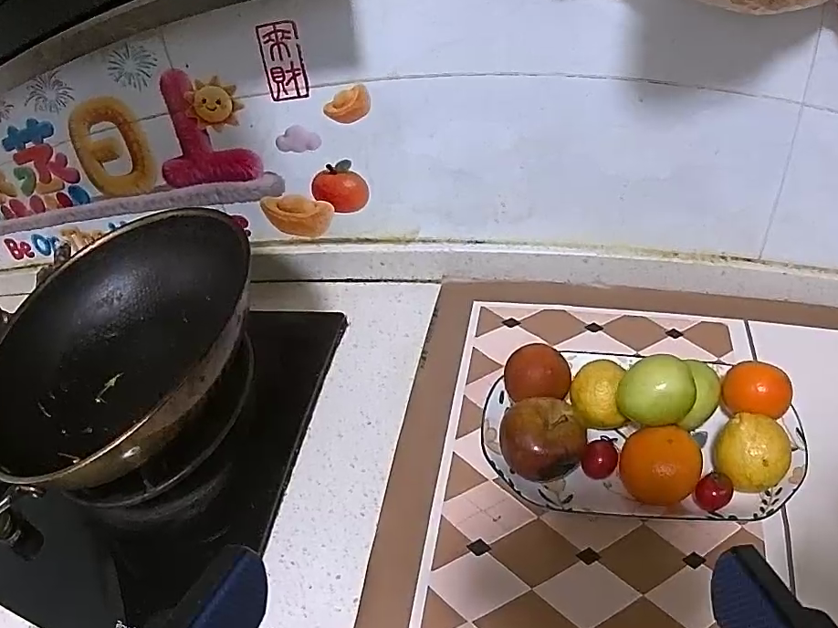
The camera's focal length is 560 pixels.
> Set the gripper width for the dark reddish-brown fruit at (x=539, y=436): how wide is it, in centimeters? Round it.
roughly 6 cm
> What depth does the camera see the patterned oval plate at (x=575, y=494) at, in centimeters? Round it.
roughly 43 cm
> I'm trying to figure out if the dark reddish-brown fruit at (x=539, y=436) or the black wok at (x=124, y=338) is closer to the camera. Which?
the dark reddish-brown fruit
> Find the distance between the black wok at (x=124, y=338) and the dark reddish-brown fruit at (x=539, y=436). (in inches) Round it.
roughly 17 in
